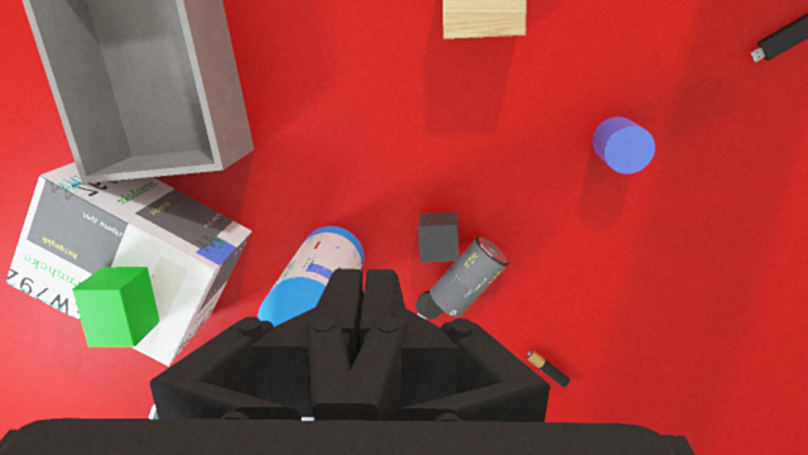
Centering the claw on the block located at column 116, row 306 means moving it 7.3 inches left and 5.3 inches down.
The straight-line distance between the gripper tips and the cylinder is 11.8 inches.
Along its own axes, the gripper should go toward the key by 1.1 inches right and 7.7 inches down.
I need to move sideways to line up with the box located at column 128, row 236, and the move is 7.4 inches left.
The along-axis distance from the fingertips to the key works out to 11.0 inches.
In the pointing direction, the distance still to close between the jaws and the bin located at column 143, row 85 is 12.5 inches.
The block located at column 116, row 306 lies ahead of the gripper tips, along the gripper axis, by 7.6 inches.
